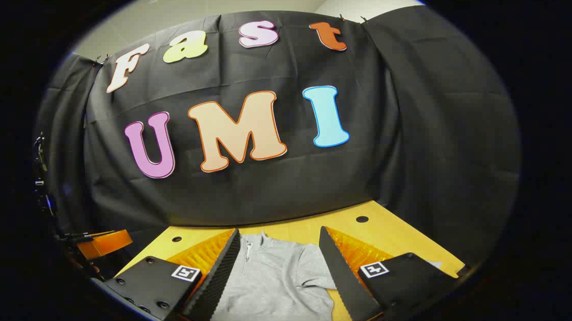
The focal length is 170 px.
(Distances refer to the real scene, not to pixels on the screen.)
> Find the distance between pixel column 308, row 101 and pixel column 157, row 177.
~30.6 inches
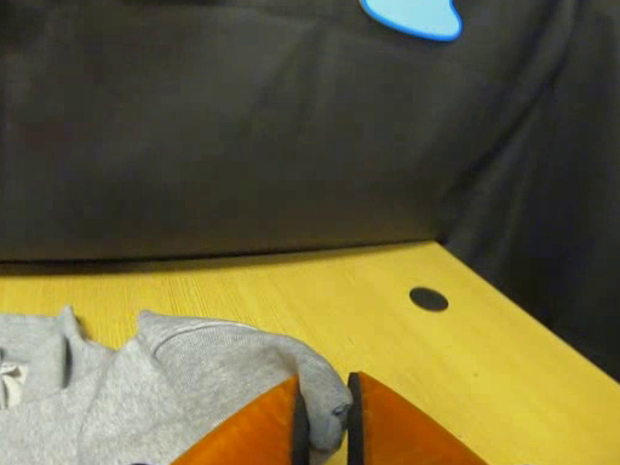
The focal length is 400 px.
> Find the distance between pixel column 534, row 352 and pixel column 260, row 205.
~14.4 inches
